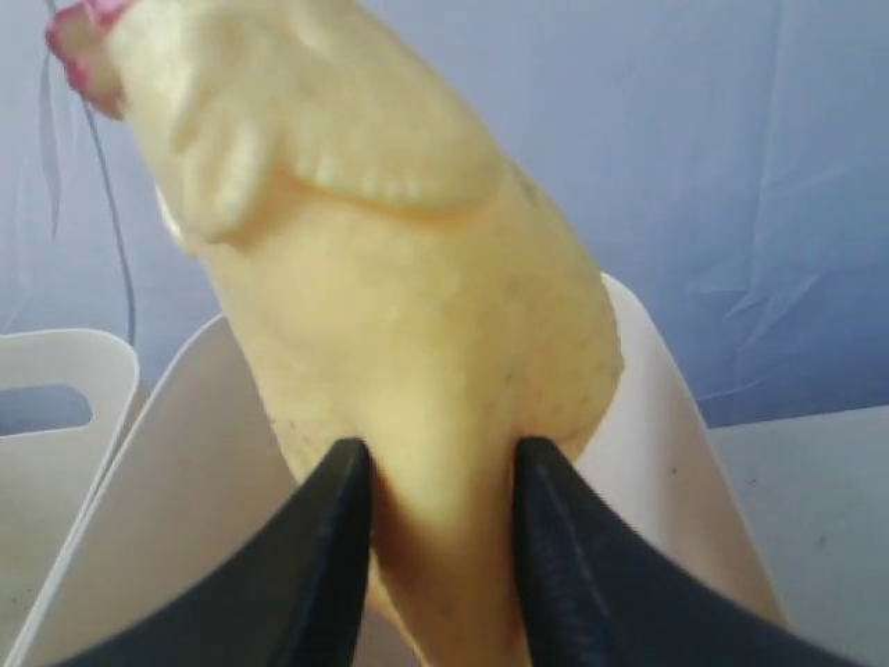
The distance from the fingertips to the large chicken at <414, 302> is 3.9 cm.
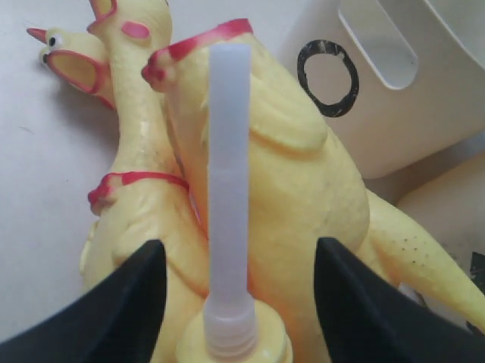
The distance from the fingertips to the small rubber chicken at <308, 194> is 4.0 cm.
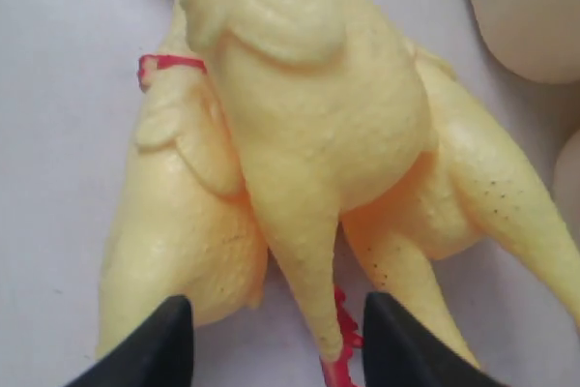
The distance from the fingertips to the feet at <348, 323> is 15.9 cm.
